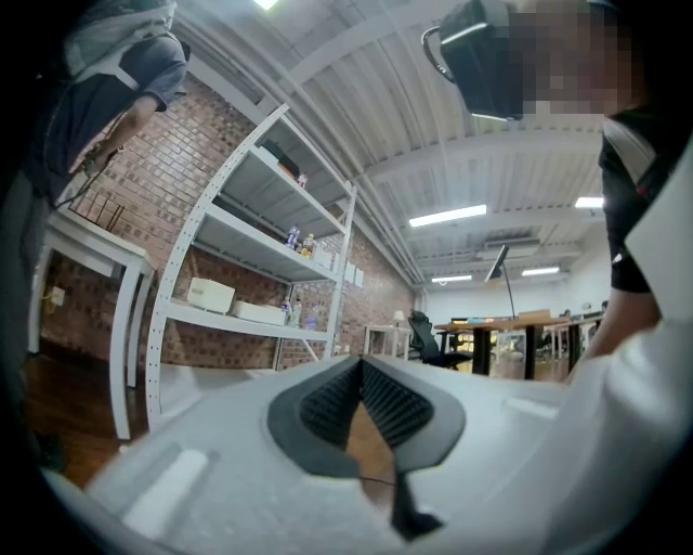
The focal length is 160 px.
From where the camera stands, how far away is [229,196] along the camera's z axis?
1013 mm

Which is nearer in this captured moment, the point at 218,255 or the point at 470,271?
the point at 218,255

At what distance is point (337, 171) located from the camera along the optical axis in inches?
73.76

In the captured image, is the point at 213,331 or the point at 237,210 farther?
the point at 237,210

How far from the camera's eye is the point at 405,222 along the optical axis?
3132 mm

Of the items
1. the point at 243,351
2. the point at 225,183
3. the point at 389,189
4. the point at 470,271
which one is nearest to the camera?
the point at 225,183

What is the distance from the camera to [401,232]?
330.7 cm

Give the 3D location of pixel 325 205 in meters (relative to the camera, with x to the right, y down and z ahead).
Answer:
(-0.234, -0.711, 1.582)

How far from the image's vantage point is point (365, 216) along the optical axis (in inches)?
108.35

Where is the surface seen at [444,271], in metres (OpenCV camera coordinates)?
(2.777, -0.103, 4.330)

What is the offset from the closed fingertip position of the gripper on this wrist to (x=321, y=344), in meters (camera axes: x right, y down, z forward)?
(-0.321, 0.740, 1.666)

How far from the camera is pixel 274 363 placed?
4.049 feet

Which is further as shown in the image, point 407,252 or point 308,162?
point 407,252

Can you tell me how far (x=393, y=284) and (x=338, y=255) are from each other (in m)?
1.956

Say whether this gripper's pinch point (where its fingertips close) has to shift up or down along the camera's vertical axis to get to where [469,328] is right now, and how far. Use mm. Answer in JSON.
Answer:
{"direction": "down", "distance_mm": 266}

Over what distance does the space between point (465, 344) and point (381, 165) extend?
4.708 metres

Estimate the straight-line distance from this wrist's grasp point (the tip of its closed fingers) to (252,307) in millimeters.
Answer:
811

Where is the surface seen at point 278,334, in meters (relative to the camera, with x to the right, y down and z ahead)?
(-0.343, 0.293, 0.744)

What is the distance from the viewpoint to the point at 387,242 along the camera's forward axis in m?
3.394

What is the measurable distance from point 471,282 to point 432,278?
3.814 ft

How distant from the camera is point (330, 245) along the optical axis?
205.0 cm

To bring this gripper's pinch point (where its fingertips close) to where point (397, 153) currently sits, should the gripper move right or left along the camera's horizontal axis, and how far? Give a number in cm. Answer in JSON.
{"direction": "right", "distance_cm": 67.0}

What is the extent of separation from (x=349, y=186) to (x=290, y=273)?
0.928 meters

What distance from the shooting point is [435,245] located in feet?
11.769

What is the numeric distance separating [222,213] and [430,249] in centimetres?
418.5

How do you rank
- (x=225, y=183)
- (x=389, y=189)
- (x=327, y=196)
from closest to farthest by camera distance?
(x=225, y=183)
(x=327, y=196)
(x=389, y=189)

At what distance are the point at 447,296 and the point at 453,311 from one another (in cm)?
47.2
